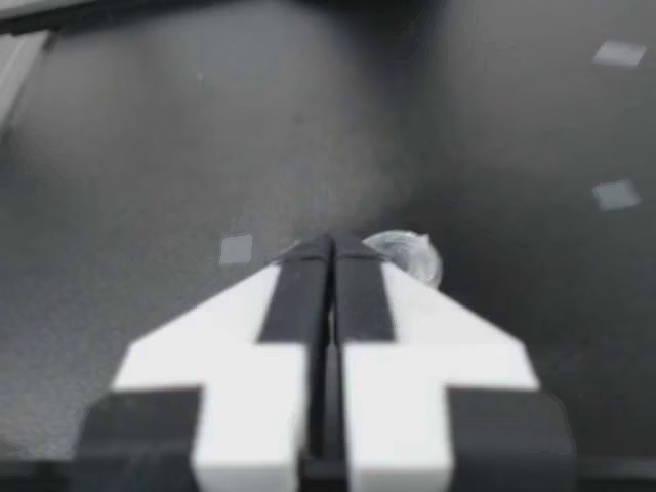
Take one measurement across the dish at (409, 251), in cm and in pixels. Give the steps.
Physical size ≈ 3.8 cm
Opposite edges: (381, 231), (442, 269)
Size in pixels = √((442 - 381)² + (269 - 231)²) = 72 px
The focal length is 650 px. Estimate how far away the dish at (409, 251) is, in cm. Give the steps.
Depth = focal length · physical size / size in pixels = 650 · 3.8 / 72 = 34.3 cm
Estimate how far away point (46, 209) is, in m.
0.448
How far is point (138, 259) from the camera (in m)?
0.397
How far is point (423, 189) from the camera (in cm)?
39.0
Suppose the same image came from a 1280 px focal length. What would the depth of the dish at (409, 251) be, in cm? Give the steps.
Depth = focal length · physical size / size in pixels = 1280 · 3.8 / 72 = 67.6 cm
